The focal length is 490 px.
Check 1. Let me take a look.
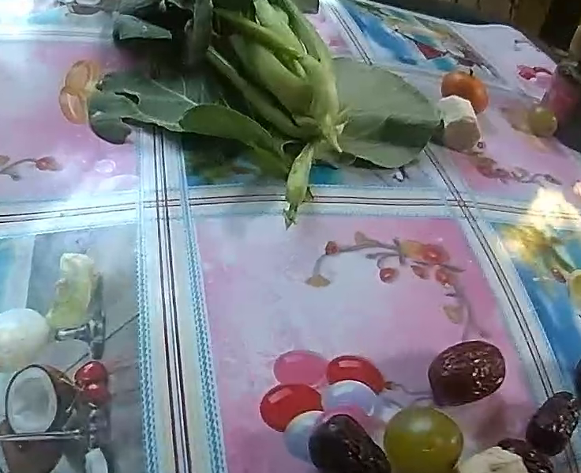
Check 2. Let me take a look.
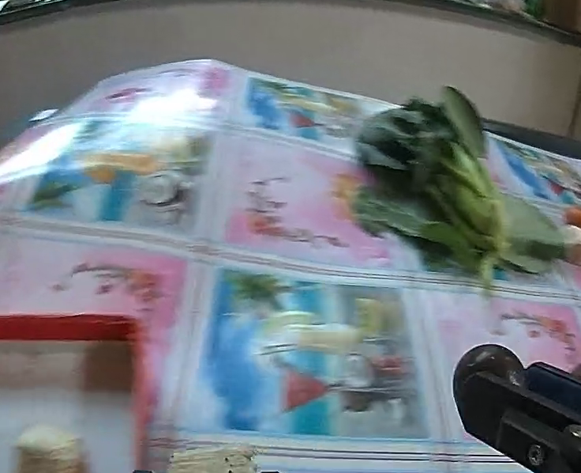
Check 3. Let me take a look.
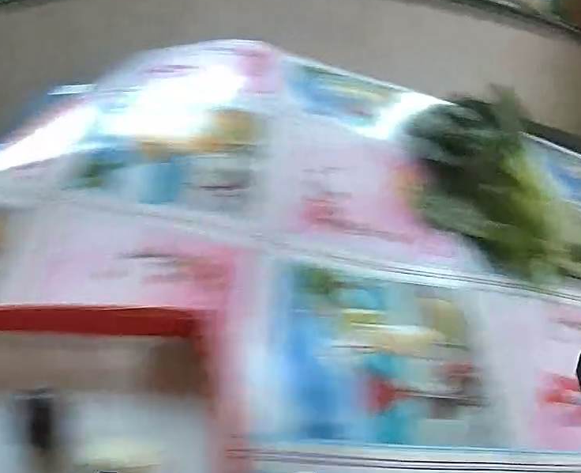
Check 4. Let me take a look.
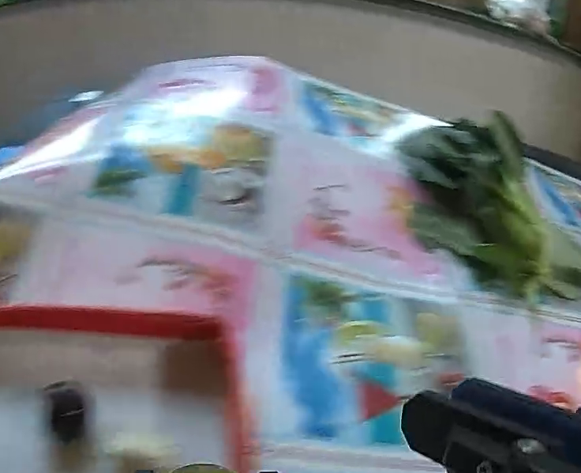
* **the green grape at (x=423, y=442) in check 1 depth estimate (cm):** 12.5
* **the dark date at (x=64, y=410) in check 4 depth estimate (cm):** 18.8
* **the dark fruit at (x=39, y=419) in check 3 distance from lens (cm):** 17.1
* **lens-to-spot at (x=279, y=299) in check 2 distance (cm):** 30.4
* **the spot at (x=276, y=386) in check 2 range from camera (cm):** 24.9
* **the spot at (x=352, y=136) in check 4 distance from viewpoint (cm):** 44.5
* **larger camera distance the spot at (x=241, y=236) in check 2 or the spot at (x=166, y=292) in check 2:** spot at (x=241, y=236) in check 2
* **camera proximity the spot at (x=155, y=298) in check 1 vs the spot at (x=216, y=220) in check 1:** spot at (x=155, y=298) in check 1
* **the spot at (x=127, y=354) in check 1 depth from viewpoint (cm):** 14.6
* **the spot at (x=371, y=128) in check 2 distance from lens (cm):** 44.1
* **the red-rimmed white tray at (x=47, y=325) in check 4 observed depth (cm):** 22.6
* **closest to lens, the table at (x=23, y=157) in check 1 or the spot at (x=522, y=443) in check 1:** spot at (x=522, y=443) in check 1
